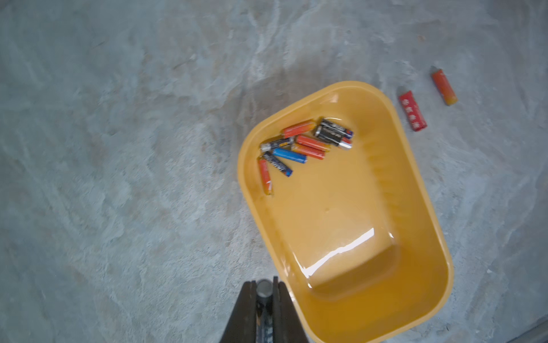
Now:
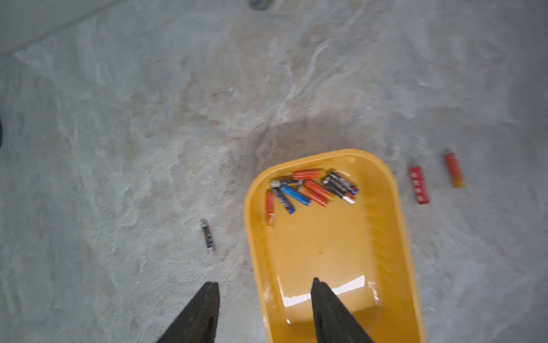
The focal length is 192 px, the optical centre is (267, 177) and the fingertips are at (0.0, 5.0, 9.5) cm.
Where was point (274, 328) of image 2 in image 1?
[299, 297]
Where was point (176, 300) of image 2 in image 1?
[189, 300]
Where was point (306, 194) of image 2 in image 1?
[300, 151]
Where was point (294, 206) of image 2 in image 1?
[290, 167]
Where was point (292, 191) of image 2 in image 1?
[285, 152]
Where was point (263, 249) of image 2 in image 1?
[268, 221]
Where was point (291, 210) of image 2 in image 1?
[288, 172]
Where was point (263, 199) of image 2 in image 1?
[256, 168]
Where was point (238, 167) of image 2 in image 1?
[222, 142]
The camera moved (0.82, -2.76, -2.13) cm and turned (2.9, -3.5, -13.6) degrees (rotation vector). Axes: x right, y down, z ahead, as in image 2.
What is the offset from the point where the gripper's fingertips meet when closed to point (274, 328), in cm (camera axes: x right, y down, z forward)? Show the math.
Match in image 1: (299, 297)
Lens distortion: small, but non-square pixels can throw off triangulation
Depth ≈ 23.2 cm
Right of the camera ≈ 0.8 cm
Down from the camera ≈ 17.1 cm
Offset = (right, down, depth) - fingertips = (0.8, 17.1, 23.2) - (0.0, 5.0, 9.5) = (0.8, 12.1, 13.7) cm
Between the fingers? no
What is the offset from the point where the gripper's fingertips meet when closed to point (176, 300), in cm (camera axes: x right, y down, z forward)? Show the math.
Match in image 1: (189, 300)
Lens distortion: small
Corrected for the turn = (189, 300) rotated by (-2.9, 3.5, 13.6) degrees = (172, 290)
Shift in y = 290 - 300 = -10 px
Pixels from centre = 290 - 177 = 113 px
Depth = (focal length * move down - pixels from centre * move ahead) / shift = (192 * (-2.76) - 113 * (-2.13)) / (-10) = (-529.92 - (-240.69)) / (-10) = -289.23 / (-10) = 28.9 cm
Right of the camera ≈ -13.7 cm
Down from the camera ≈ 17.4 cm
Offset = (right, down, depth) - fingertips = (-13.7, 17.4, 28.9) - (0.0, 5.0, 9.5) = (-13.7, 12.4, 19.4) cm
Between the fingers? no
